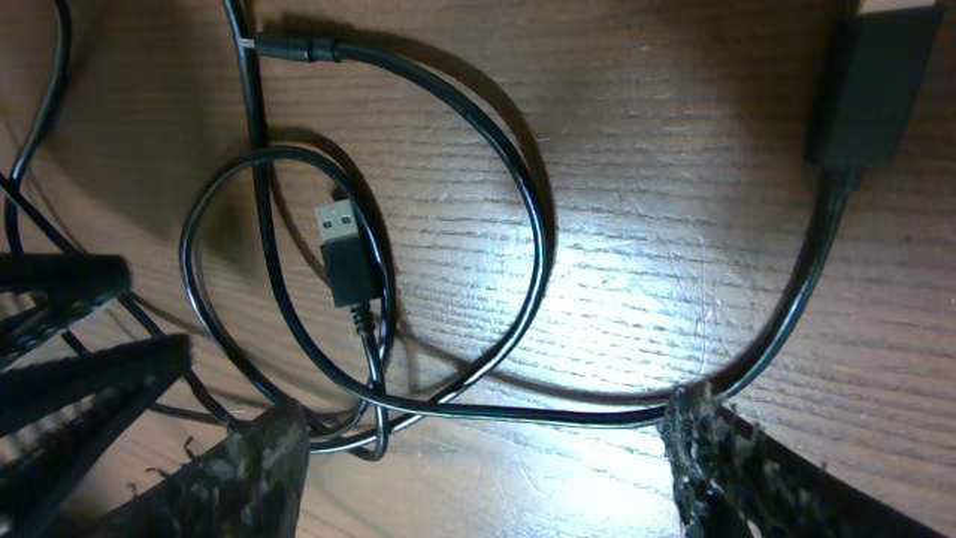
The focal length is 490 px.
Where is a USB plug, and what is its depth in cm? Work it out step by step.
Pixel: (353, 275)
Edge pixels: (334, 202), (360, 304)
Apparent size = sqrt((360 - 334)^2 + (304 - 202)^2) = 105 px
Real size: about 3.4 cm
Depth = focal length * real size / apparent size = 490 * 3.4 / 105 = 15.9 cm
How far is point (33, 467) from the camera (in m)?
0.138
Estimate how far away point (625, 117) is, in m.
0.114
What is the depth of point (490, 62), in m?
0.121
